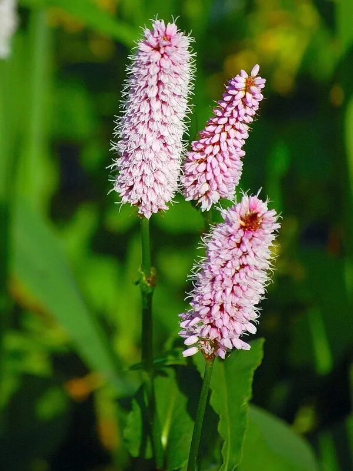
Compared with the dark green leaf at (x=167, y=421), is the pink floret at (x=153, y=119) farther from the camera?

no

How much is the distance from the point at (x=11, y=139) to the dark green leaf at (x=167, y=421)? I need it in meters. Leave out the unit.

0.219

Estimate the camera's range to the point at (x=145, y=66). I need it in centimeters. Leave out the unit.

27.0

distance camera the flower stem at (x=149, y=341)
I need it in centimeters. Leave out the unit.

30.2

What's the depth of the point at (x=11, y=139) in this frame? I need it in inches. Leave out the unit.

19.9

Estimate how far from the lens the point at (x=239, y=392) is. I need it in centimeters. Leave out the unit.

31.0

